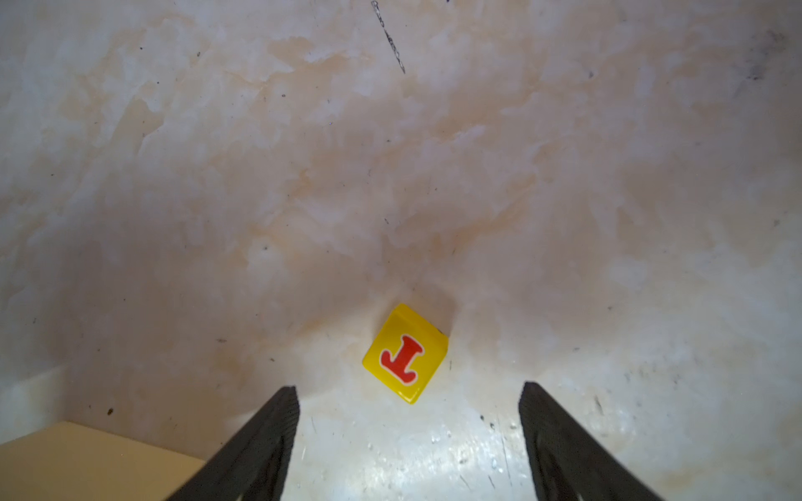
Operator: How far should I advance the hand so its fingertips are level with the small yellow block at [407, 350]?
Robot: 2.9 centimetres.
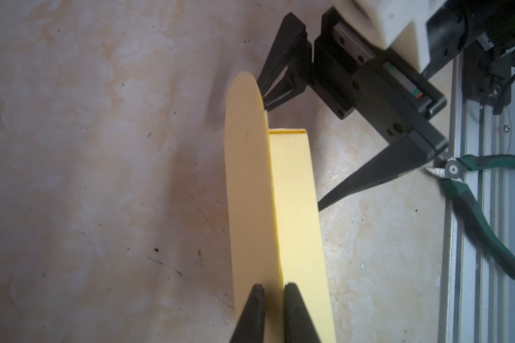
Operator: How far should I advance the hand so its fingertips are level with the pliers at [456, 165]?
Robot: 17.4 centimetres.
